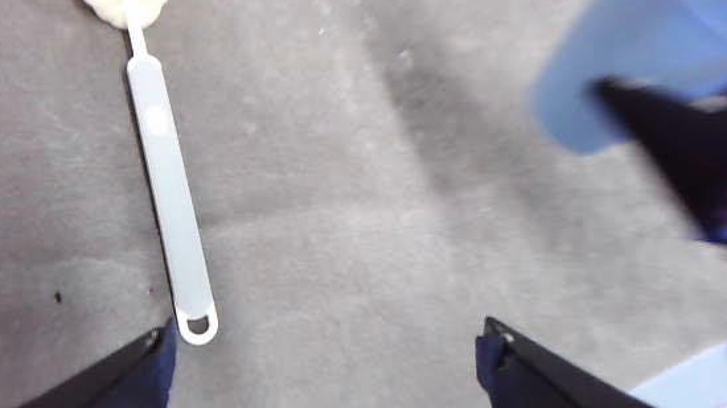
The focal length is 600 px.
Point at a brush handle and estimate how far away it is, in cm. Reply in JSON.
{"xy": [157, 132], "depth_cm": 32.7}
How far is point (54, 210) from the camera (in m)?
0.299
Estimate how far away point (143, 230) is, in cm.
31.5
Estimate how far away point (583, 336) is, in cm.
43.0
